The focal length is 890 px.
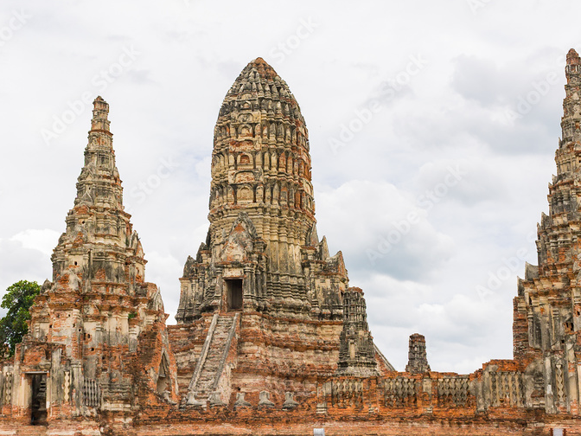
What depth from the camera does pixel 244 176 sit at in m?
44.1

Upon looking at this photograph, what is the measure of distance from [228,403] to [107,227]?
28.1 feet

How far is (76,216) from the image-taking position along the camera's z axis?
111ft

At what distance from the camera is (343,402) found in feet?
102

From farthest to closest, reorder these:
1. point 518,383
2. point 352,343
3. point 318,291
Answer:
point 318,291 > point 352,343 > point 518,383

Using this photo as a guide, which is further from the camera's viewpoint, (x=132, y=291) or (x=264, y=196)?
(x=264, y=196)

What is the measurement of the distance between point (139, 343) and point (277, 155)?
14006 mm

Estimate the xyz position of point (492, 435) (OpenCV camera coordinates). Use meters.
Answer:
(6.13, 6.60, 26.71)

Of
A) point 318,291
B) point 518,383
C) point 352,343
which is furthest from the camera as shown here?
point 318,291

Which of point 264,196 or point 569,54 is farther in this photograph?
point 264,196

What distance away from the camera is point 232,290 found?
41938 mm

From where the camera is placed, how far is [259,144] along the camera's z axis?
4443 centimetres

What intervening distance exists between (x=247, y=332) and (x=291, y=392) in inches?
127

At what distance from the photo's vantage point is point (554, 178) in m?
33.5

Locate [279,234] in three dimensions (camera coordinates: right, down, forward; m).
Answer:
(-0.52, 0.78, 43.38)

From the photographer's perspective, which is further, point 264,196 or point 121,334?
point 264,196

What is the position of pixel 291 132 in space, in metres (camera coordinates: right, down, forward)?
(0.07, -4.35, 45.65)

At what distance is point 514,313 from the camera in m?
37.1

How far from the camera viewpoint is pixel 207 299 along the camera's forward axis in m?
41.1

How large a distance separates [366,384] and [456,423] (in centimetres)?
435

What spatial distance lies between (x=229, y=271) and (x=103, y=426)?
1269 centimetres

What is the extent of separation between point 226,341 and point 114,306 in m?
6.95

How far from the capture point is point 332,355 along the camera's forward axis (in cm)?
4106
